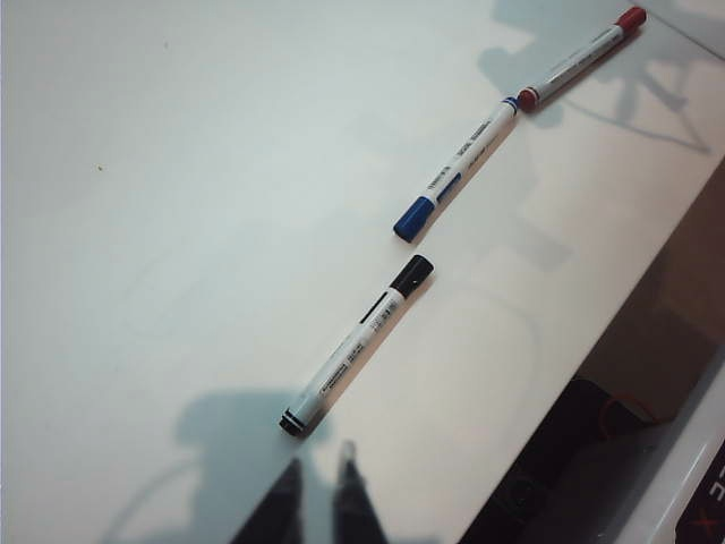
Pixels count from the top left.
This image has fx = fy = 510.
what is distance of point [182, 256] to the camera
Answer in mm.

358

Can you see whether point [496, 172] or point [146, 351] is farther from the camera?

point [496, 172]

So how far away from us is point [315, 443] in this picture? Answer in mm.

322

In this picture, how far from the camera is point [219, 302]? Answer in mm.

349

Work out which of point [445, 177] and point [244, 424] is closer to the camera.

point [244, 424]

need distance point [219, 302] to point [315, 443]
Answer in mm.

114

How far do you reckon point [496, 172] is from point [244, 424]? Answer in mm.

254

